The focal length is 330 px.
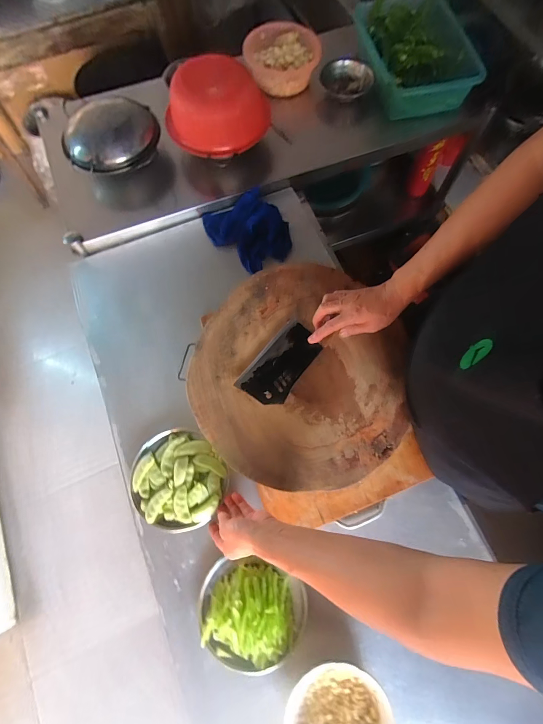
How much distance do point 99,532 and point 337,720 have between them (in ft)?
3.70

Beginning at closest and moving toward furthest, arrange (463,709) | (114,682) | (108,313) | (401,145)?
(463,709) → (108,313) → (401,145) → (114,682)

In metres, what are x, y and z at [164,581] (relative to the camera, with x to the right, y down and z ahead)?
(-0.191, 0.400, 0.584)

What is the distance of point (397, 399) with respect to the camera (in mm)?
563

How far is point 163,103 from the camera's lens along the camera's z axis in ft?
3.13

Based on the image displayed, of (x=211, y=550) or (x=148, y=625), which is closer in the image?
(x=211, y=550)

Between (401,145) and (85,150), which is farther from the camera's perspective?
(401,145)

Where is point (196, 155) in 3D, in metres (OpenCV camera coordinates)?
(-0.168, -0.474, 0.789)

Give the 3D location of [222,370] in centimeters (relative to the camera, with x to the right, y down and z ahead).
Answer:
(-8.6, 1.8, 60.4)

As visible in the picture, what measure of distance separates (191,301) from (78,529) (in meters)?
1.09

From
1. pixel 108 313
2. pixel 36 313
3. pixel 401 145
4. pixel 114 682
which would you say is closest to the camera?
pixel 108 313

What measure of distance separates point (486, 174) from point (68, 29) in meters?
1.53

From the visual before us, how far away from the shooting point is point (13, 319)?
1.54 m

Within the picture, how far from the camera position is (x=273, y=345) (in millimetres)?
599

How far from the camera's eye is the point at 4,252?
157.2cm

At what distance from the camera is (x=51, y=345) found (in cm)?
155.0

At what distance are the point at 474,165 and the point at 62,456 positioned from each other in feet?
6.30

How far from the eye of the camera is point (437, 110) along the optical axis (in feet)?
2.75

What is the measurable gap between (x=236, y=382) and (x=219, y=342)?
89mm

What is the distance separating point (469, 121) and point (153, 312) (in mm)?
946

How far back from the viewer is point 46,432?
140.6 cm

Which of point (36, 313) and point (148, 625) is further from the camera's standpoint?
point (36, 313)

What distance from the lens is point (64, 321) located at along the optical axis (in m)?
1.58
